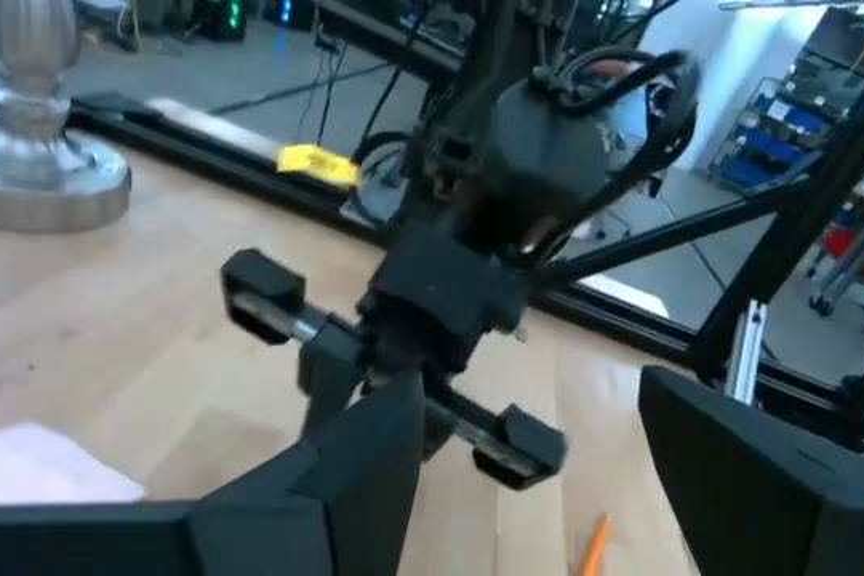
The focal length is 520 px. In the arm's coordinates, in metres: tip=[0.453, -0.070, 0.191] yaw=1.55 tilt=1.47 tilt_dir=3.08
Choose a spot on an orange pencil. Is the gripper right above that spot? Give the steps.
Orange pencil: pixel (596, 551)
Going straight down, the gripper lands: below the image
Gap right in the image ≈ 0.140 m
Gap up in the image ≈ 0.129 m
Image right, in the arm's axes = (cos(yaw), sin(yaw)) = (cos(1.55), sin(1.55)) = (0.021, 1.000)
Image up, in the arm's axes = (-sin(yaw), cos(yaw)) = (-1.000, 0.021)
Move = gap right × image right + gap up × image up = 0.140 × (0.021, 1.000) + 0.129 × (-1.000, 0.021) = (-0.126, 0.143) m
New position = tip + move = (0.453, -0.070) + (-0.126, 0.143) = (0.327, 0.073) m
Length of the move = √((-0.126)² + 0.143²) = 0.191 m
Lined up (within 0.02 m)? 0.191 ≥ 0.02, so no
